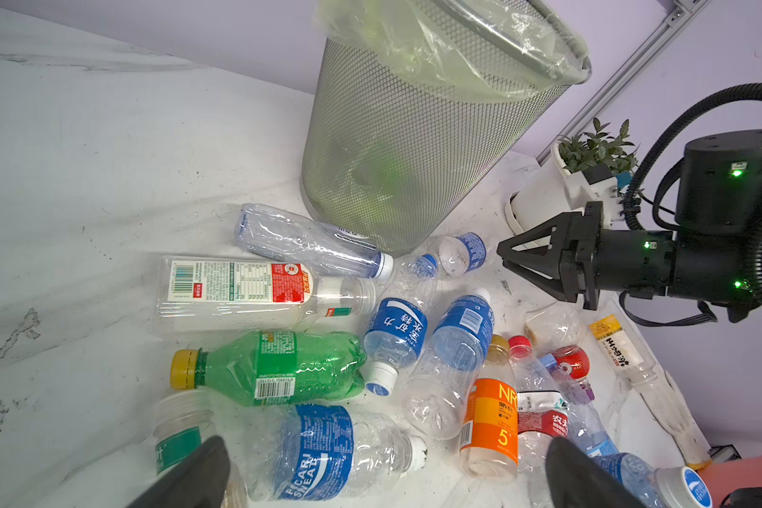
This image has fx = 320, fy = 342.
Going from the Pocari Sweat bottle located at x=396, y=332 to the orange-label bottle located at x=490, y=419 in camera left/right, up/down and forward/back terms: 9 centimeters right, 8 centimeters down and 2 centimeters back.
Compared with the green bottle located at x=275, y=367, the orange-label bottle located at x=490, y=419 sits to the right in the photo.
